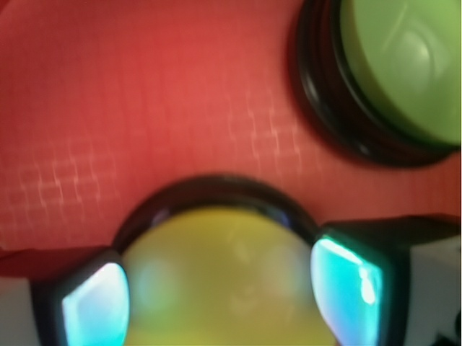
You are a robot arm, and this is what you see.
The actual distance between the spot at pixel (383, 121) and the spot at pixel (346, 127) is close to 1 centimetre.
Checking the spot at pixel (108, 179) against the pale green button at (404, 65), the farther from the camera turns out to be the spot at pixel (108, 179).
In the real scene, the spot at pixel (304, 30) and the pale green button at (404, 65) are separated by 3 centimetres, point to point.
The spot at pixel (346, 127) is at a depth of 8 centimetres.
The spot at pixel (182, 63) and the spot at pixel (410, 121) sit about 8 centimetres from each other.
